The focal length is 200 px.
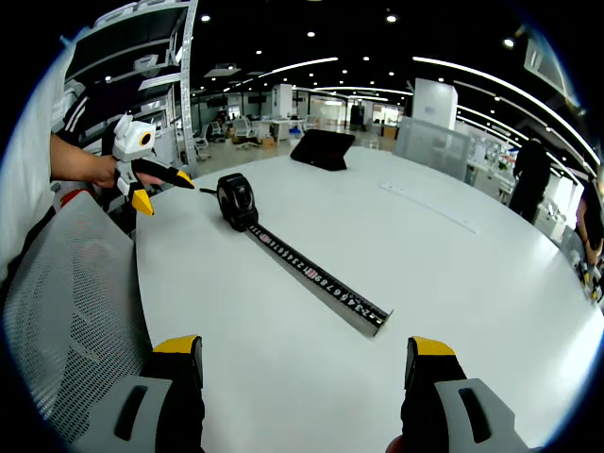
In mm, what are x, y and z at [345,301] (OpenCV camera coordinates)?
(42, 63, 196)

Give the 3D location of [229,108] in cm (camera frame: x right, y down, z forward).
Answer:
(-221.2, -391.1, 465.0)

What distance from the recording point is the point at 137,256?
0.255 m

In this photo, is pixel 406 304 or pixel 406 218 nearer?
pixel 406 304

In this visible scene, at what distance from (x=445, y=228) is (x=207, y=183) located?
0.621m

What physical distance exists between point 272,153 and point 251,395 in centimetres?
386.6

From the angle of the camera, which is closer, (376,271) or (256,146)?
(376,271)

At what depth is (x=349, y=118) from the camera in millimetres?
5086

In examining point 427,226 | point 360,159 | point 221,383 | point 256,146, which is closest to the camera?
point 221,383

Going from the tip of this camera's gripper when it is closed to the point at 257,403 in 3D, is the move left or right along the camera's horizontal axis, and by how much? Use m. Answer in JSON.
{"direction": "left", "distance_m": 0.043}

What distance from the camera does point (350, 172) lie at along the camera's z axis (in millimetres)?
586

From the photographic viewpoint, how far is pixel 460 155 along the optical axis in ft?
2.609

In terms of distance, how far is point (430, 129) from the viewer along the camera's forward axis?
2.836 ft

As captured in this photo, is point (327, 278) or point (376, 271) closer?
point (327, 278)

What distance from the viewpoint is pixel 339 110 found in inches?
195.35

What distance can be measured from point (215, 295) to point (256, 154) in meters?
3.767

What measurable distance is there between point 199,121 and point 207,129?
2.107 feet

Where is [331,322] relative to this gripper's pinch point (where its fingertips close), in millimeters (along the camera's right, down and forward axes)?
(23, 21, 64)

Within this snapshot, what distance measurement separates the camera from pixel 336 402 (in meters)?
0.123

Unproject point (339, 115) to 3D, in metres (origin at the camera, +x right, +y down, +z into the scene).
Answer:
(1.019, -3.694, 5.019)

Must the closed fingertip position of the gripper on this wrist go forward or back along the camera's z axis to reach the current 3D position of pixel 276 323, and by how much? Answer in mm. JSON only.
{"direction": "forward", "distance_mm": 61}

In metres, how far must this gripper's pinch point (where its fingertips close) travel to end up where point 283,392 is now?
0.068

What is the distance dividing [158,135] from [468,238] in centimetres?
144.1

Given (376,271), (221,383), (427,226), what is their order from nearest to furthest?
(221,383)
(376,271)
(427,226)

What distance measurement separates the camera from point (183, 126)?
74.0 cm

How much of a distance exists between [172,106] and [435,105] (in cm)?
525.2

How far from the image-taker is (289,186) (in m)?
0.469
